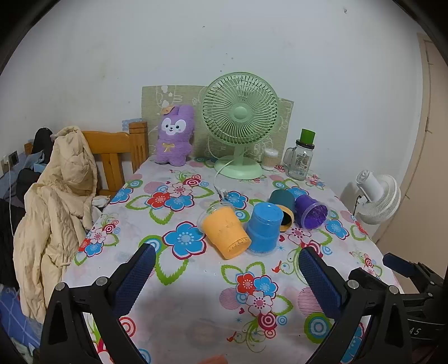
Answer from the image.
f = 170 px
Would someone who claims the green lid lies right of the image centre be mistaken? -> No.
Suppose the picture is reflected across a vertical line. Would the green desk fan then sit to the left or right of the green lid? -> Right.
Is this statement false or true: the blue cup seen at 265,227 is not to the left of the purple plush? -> True.
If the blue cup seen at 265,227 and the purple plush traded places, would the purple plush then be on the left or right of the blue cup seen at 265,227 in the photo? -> Right.
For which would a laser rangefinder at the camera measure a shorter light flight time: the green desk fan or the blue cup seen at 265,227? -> The blue cup.
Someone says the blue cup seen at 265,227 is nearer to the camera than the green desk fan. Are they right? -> Yes.
